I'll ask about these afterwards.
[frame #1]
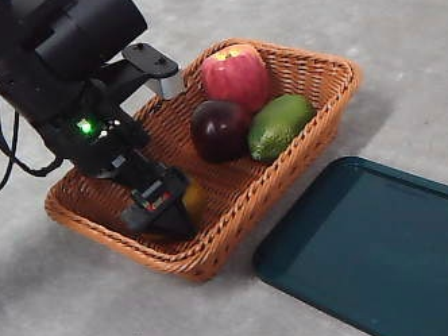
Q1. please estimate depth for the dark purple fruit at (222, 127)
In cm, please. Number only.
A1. 58.9

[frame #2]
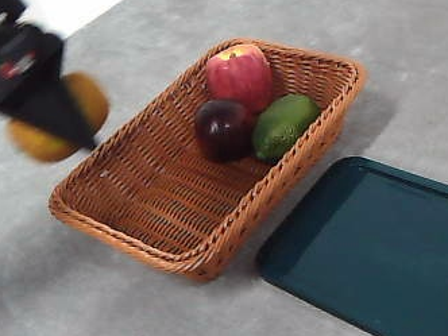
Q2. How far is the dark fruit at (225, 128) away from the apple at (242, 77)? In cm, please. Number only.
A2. 6.8

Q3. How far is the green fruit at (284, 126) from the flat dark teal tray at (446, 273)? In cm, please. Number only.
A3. 20.1

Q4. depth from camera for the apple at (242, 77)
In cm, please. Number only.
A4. 62.5

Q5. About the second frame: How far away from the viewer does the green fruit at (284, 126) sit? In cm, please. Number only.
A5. 57.1

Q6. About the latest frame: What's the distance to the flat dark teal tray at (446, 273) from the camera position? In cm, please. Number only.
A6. 46.8

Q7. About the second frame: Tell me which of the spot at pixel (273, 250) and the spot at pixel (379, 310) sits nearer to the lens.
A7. spot at pixel (379, 310)

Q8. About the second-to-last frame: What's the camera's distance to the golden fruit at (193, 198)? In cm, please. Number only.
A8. 55.3

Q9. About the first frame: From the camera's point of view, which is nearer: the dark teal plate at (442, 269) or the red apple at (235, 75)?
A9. dark teal plate

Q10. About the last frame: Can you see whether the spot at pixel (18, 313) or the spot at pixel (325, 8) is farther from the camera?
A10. spot at pixel (325, 8)

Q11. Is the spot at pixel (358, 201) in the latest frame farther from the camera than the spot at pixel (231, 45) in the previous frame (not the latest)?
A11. No

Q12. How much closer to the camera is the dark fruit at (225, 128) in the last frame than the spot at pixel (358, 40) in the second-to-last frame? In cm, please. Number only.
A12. 15.9

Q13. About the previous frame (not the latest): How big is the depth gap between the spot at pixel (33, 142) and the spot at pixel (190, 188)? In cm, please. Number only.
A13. 21.1

